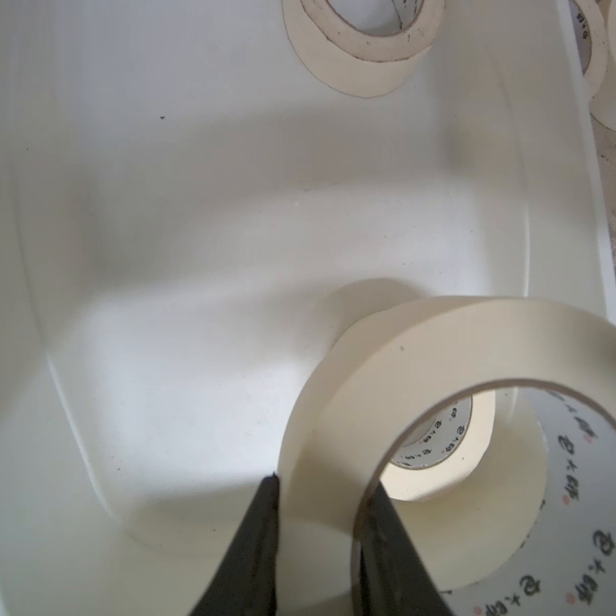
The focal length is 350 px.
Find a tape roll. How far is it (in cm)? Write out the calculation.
Position in the image: (363, 62)
Opposite edges: (293, 48), (428, 48)
Apparent size = 428 − 293 = 135 px
True size ≈ 9.8 cm
Depth = focal length × true size / apparent size = 350 × 9.8 / 135 = 25.4 cm
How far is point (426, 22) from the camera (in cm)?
24.7
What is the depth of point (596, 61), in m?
0.28
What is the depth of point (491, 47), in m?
0.25
